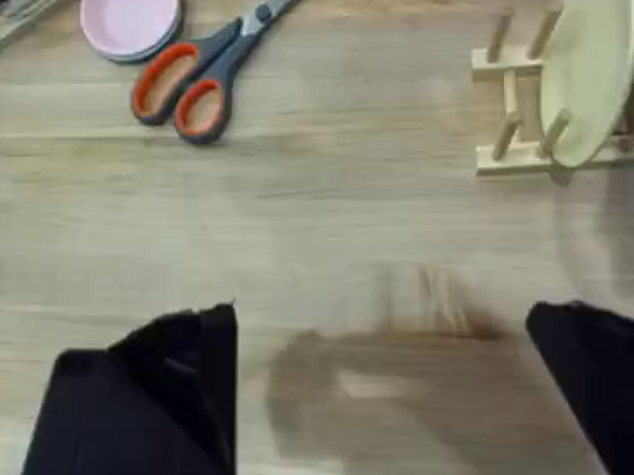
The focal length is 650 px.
Which is at a greater distance from the camera, the point at (358, 461) or the small pink round dish at (130, 9)?
small pink round dish at (130, 9)
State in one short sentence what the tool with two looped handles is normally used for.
It is normally used for cutting things such as paper or fabric.
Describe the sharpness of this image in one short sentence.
The image is somewhat soft and slightly blurry.
please estimate depth for the cream plate at (593, 57)
(Unit: millimeters) Digits only.
378
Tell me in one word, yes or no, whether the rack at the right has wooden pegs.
Yes
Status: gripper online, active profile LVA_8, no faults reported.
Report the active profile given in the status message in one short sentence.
The active profile is LVA_8.
